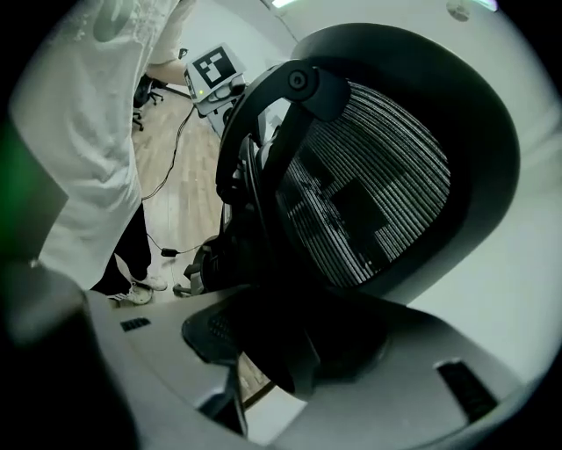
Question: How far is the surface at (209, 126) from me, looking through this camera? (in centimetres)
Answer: approximately 208.4 centimetres

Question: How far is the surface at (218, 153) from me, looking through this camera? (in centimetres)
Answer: approximately 184.4 centimetres

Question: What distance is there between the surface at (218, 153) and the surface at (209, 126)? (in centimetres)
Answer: approximately 94.1 centimetres

